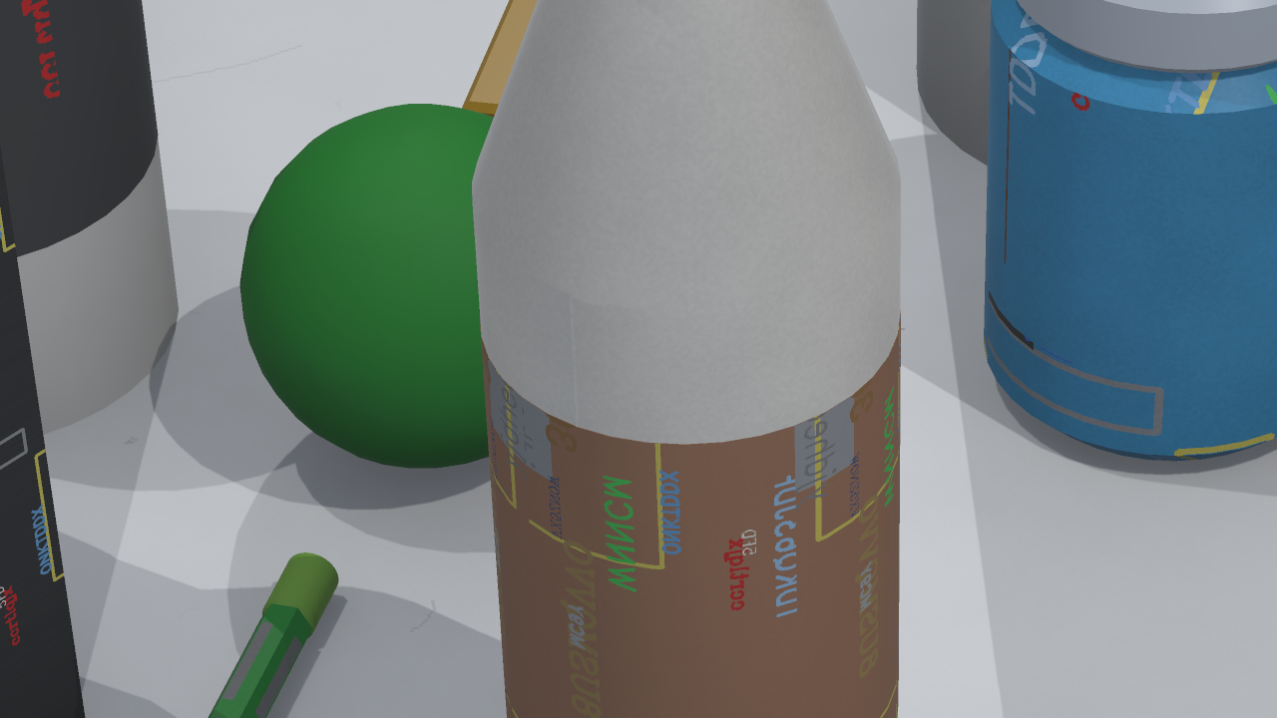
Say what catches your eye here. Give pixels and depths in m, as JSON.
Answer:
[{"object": "ball", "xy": [375, 286], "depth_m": 0.729}]

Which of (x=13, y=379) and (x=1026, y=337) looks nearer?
(x=13, y=379)

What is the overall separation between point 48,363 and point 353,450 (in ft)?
0.20

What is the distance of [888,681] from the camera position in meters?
0.64

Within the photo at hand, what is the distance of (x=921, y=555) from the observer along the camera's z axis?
2.453 ft

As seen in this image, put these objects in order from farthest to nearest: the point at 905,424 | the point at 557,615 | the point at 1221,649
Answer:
the point at 905,424, the point at 1221,649, the point at 557,615

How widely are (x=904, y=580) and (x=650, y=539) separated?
0.15m

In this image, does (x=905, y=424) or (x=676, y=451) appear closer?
(x=676, y=451)

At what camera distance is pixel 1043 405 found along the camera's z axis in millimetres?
764

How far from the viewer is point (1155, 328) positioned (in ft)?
2.43

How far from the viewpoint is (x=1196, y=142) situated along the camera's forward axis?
717 millimetres

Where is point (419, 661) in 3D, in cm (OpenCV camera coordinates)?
(-3.7, 5.1, 73.0)

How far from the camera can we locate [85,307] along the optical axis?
77.3 centimetres

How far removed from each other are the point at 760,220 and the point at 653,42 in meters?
0.03

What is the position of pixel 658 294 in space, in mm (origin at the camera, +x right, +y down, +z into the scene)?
(3, -9, 576)

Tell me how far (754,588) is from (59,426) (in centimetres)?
21.5

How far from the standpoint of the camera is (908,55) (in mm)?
873

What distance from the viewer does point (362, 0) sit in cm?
89.6
